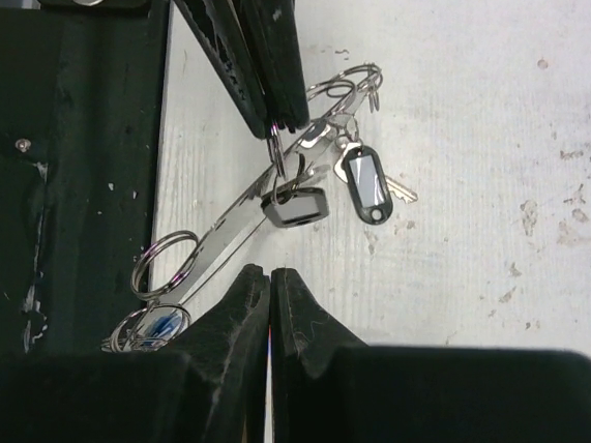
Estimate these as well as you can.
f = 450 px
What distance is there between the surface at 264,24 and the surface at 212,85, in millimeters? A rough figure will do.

Roughly 200 mm in a straight line.

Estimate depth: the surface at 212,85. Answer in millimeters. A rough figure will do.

It's about 276 mm away.

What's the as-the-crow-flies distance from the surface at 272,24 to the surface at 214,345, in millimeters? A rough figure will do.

It comes to 62 mm.

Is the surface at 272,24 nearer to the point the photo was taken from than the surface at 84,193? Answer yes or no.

Yes

